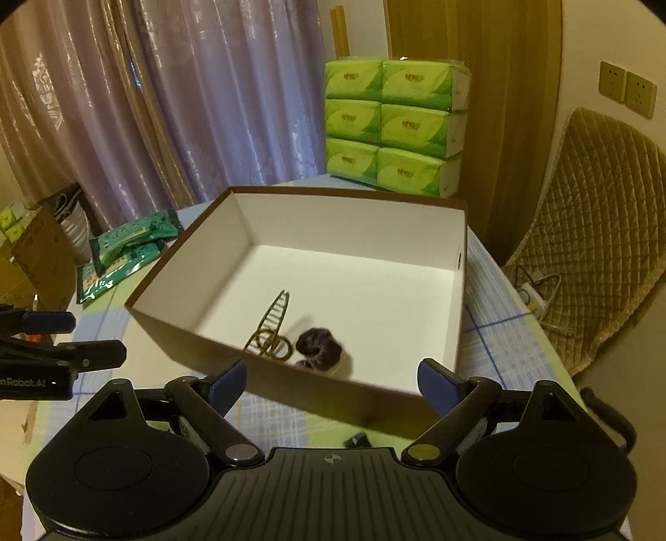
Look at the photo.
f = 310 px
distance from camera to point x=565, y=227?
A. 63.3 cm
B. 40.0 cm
A

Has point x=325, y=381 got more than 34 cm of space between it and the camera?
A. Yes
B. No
B

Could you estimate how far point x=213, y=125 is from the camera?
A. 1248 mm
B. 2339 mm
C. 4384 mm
A

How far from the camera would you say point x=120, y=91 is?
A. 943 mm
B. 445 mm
A

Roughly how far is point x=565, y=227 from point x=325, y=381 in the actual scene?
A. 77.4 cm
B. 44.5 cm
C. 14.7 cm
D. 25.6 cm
A

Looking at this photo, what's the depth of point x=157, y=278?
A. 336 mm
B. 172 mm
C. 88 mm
A

